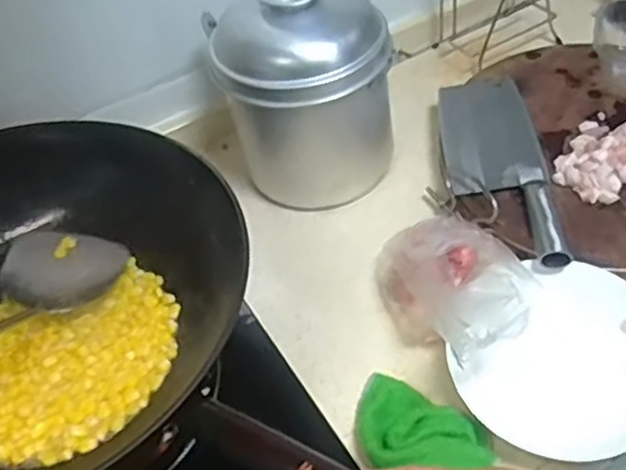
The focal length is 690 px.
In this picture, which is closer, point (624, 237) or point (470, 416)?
point (470, 416)

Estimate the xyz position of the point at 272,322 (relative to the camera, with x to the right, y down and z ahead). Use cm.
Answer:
(-3.9, 8.8, 71.5)

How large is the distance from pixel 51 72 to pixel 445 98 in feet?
1.545

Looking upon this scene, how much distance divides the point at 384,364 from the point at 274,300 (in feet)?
0.461

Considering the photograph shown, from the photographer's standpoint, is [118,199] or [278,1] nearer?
[118,199]

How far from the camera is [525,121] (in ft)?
2.610

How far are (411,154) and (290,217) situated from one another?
0.571ft

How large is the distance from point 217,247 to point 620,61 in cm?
57.3

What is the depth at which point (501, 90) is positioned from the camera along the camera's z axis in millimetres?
845

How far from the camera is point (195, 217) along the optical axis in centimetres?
64.5

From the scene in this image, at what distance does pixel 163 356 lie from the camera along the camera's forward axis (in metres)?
0.614

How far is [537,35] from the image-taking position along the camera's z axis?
101.0 centimetres

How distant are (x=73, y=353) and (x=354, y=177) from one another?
34.5 cm

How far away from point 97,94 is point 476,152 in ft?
1.537

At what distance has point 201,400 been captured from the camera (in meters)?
0.495

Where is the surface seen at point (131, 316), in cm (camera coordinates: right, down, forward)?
(-16.0, 7.1, 65.0)

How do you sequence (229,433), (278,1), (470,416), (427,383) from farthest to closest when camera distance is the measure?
(278,1) → (427,383) → (470,416) → (229,433)

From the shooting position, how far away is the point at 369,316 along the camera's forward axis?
2.316ft

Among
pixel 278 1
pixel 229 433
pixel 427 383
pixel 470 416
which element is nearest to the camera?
pixel 229 433

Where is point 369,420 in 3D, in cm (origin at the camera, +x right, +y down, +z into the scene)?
(5.1, 16.1, 61.1)

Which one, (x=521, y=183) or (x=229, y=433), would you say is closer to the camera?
(x=229, y=433)

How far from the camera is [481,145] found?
77.4cm

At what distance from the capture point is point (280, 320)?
717mm
